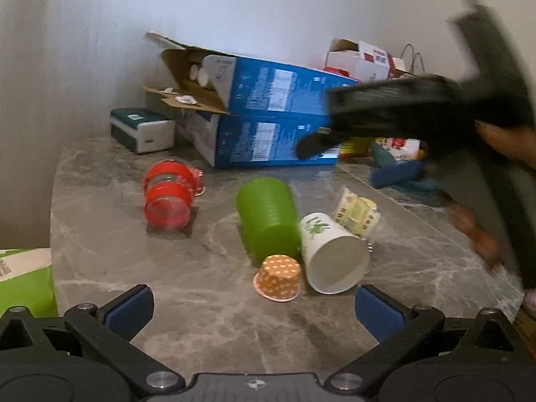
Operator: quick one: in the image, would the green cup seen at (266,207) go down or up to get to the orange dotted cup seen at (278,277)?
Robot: Down
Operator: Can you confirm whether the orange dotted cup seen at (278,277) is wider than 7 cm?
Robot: No
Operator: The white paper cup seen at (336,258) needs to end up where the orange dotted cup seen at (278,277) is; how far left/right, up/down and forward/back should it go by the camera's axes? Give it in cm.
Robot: Left by 5.9 cm; down by 1.6 cm; back by 0.7 cm
